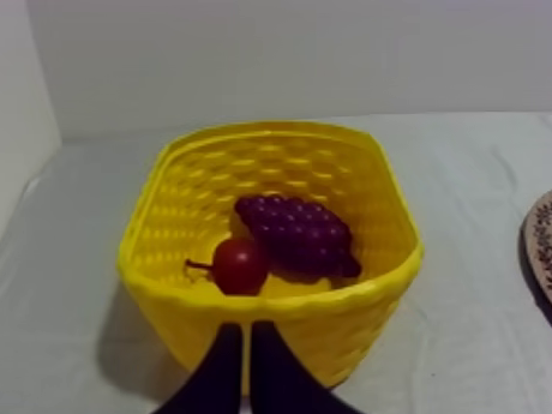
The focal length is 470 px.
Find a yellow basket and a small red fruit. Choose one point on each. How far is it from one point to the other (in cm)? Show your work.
Yellow basket: at (317, 162), depth ≈ 41.1 cm
Small red fruit: at (239, 268), depth ≈ 36.2 cm
Difference across the image ≈ 11.5 cm
Depth difference = 41.1 − 36.2 = 4.9 cm
Total distance = √(difference across the image² + depth difference²) = √(11.5² + 4.9²) = 12.5 cm
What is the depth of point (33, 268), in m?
0.467
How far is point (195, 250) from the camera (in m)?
0.412
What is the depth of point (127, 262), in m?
0.275
